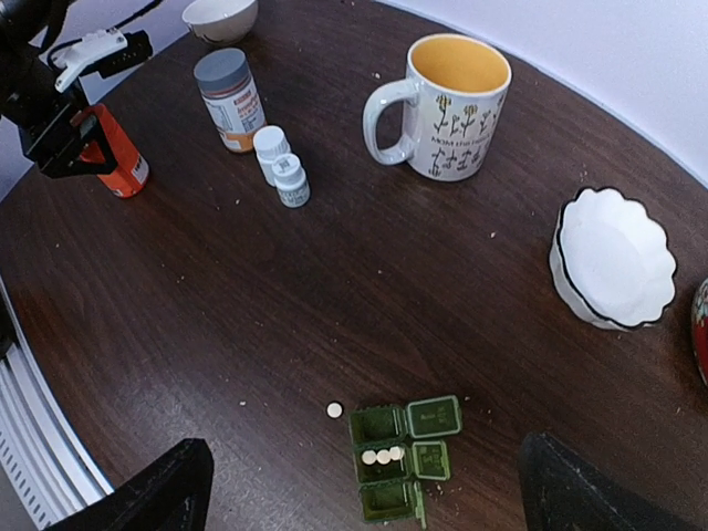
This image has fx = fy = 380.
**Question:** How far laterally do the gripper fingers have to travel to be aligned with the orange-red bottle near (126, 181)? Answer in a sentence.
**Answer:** The side offset from the fingertips to the orange-red bottle near (126, 181) works out to 25.9 centimeters to the left.

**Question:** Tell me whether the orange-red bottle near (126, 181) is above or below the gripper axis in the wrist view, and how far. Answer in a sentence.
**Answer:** Measured in the wrist cam image, the orange-red bottle near (126, 181)'s vertical distance from the end effector's aim line is 2.7 centimeters up.

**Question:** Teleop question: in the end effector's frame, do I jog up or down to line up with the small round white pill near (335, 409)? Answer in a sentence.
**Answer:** In gripper coordinates, the vertical direction toward the small round white pill near (335, 409) is down.

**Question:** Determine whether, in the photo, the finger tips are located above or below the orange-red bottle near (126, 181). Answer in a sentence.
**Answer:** The finger tips appear below the orange-red bottle near (126, 181) in the photo.

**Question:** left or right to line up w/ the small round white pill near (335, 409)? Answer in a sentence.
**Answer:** To reach the small round white pill near (335, 409), the hand has to go left.

